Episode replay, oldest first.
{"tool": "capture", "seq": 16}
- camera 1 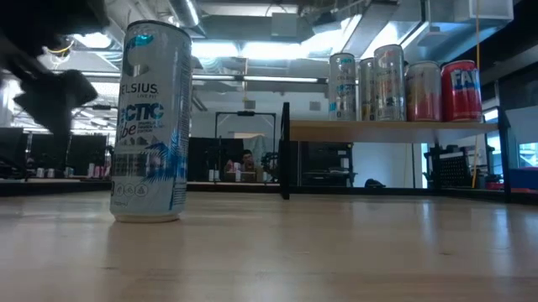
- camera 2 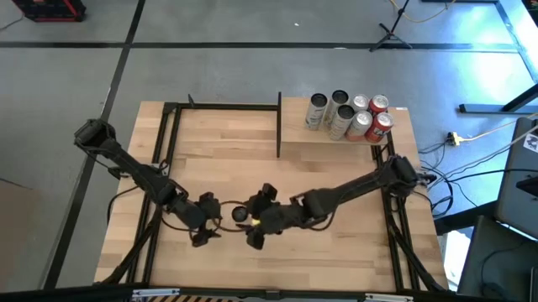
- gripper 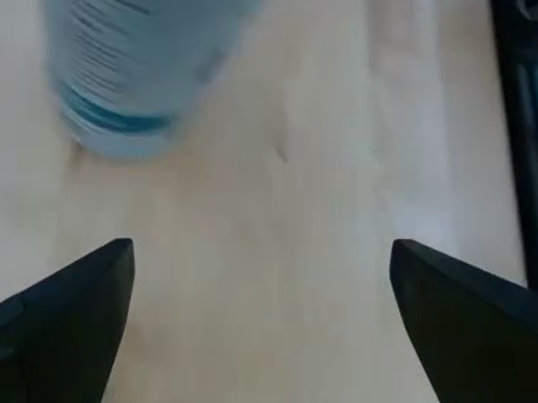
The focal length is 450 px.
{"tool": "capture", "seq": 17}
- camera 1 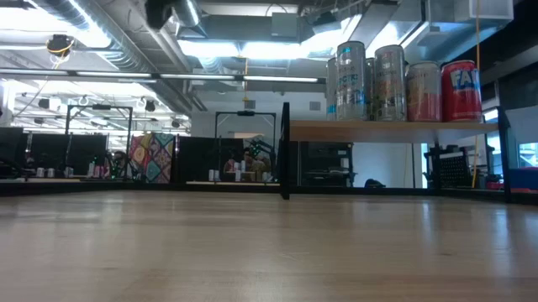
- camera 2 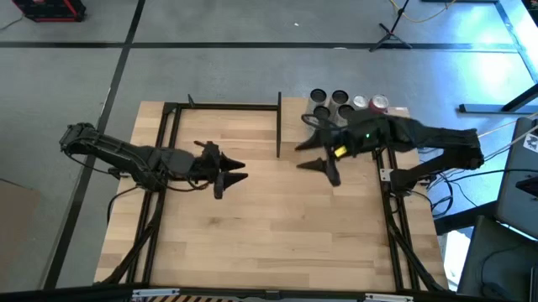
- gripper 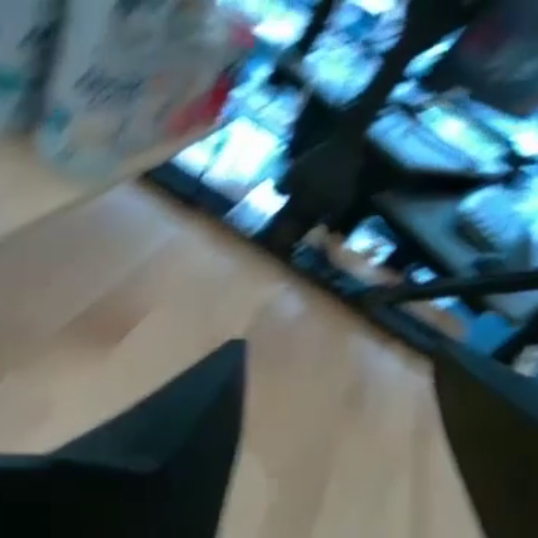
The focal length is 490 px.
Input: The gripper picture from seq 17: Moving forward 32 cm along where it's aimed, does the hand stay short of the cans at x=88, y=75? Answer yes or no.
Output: No.
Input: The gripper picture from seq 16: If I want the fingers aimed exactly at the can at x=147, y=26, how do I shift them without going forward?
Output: Left 2.7 cm, then up 5.3 cm.
